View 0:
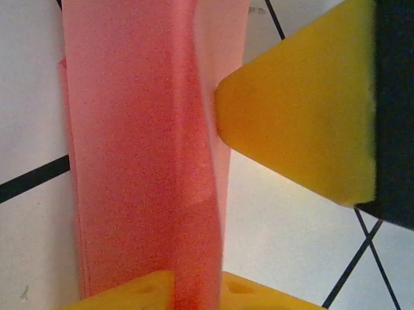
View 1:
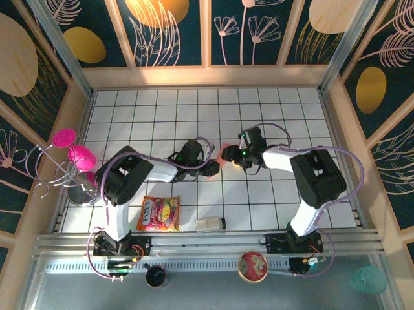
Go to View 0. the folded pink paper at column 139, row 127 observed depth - 9.4 cm.
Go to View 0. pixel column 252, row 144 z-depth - 7.6 cm.
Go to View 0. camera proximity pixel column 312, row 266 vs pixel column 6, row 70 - Pixel column 6, row 70.
